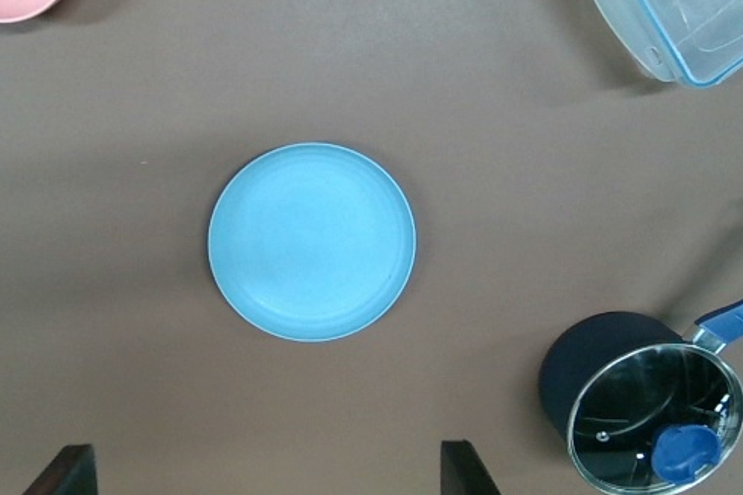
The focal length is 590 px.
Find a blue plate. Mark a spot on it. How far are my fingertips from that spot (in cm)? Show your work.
Where the fingertips would meet: at (270, 450), depth ≈ 16.4 cm
Blue plate: at (310, 233), depth ≈ 57.5 cm
Forward = object depth − fingertip depth = 57.5 − 16.4 = 41.1 cm
Right of the fingertips ≈ 1.2 cm
Down from the fingertips ≈ -6.3 cm
Distance = √(forward² + right² + down²) = √(41.1² + 1.2² + (-6.3)²) = 41.6 cm
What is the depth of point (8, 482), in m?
0.650
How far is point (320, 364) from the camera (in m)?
0.618
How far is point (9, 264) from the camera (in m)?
0.580
